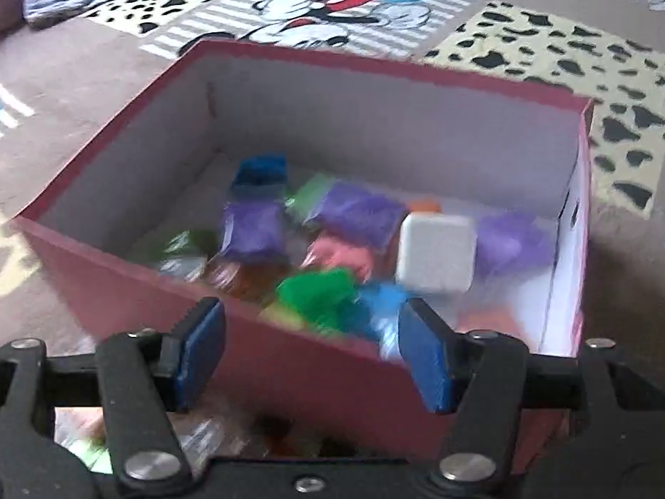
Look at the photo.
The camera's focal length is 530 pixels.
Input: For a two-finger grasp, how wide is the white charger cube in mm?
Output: 46
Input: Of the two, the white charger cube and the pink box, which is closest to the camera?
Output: white charger cube
